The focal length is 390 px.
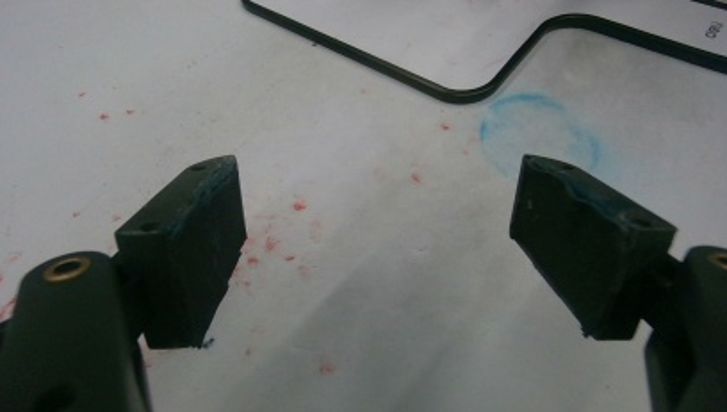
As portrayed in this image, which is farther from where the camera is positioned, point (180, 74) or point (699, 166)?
point (180, 74)

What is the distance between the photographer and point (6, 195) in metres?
0.16

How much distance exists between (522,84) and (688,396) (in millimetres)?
143

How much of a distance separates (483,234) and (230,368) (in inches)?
3.64

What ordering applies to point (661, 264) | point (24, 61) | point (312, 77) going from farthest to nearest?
point (24, 61), point (312, 77), point (661, 264)

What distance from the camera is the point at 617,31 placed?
0.594 feet

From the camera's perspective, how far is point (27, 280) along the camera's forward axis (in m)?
0.07

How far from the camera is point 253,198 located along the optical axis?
148 mm

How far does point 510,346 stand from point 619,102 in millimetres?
116

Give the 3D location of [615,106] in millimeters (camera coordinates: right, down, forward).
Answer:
(105, -42, 161)

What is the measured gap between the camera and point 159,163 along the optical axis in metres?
0.16

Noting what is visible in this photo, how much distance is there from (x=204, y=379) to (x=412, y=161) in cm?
10.4

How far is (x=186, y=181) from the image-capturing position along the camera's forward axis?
89mm

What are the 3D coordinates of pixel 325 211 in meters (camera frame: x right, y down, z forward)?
(-0.014, 0.002, 0.143)

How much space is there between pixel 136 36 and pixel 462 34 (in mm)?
175

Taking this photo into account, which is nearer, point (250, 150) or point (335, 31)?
point (250, 150)

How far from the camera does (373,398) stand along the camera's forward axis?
109 millimetres

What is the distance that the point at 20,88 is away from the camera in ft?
0.63

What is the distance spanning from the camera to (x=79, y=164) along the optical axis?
16.2cm

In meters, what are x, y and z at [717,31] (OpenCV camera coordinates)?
(0.159, -0.079, 0.175)

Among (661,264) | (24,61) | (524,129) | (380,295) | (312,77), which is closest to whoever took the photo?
(661,264)

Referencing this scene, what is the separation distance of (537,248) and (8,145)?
0.22 m

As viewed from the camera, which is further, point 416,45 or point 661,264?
point 416,45
